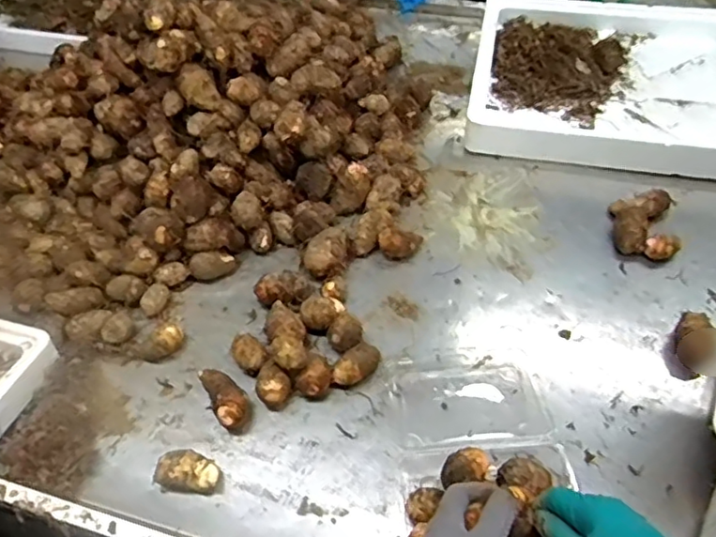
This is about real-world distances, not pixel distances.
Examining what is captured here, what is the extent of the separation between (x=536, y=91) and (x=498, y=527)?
755mm

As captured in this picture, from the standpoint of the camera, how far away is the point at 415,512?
1.974 feet

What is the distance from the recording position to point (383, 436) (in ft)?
2.265

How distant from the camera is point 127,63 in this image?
0.900 metres

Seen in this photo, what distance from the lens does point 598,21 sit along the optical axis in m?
1.087

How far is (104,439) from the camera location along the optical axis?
0.698m

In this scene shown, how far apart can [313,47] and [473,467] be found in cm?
68.6

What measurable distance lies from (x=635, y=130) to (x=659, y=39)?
0.742 feet

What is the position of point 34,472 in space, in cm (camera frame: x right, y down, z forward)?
(-35.0, 22.1, 65.8)

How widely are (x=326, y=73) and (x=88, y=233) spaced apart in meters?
0.423

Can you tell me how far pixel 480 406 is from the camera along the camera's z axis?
702 millimetres

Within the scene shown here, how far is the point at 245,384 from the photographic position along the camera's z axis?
736 mm

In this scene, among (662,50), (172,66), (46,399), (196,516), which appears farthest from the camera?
(662,50)

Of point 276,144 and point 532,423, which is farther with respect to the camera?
point 276,144

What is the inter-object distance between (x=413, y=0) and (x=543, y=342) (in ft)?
2.697

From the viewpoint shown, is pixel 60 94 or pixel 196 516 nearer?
pixel 196 516

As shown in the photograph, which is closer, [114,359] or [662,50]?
[114,359]

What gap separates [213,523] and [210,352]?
0.218 metres

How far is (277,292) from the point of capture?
788 mm

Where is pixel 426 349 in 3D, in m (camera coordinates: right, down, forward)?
(0.086, 0.101, 0.760)

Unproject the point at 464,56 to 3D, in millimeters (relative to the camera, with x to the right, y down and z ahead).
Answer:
(201, -397, 1142)

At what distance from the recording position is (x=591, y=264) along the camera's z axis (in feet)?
2.696

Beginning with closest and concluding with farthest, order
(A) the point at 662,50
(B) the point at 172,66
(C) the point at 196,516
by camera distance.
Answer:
(C) the point at 196,516 → (B) the point at 172,66 → (A) the point at 662,50
